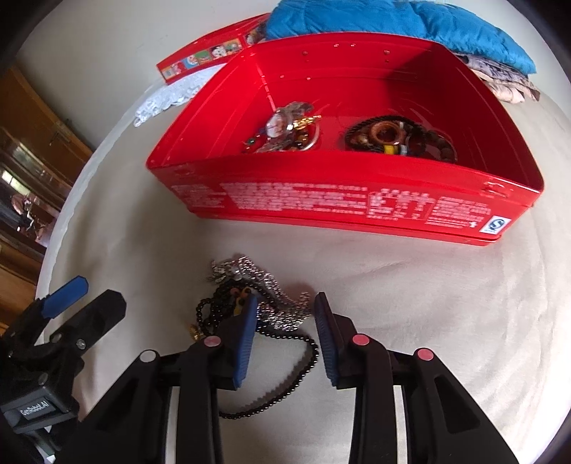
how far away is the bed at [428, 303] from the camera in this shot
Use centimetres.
10.6 cm
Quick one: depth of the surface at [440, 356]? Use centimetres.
9.1 cm
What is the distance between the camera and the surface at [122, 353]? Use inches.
5.7 in
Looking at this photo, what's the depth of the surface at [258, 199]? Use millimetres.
127 mm
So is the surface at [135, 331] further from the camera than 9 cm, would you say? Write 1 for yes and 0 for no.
1
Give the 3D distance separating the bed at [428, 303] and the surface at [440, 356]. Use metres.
0.034 m
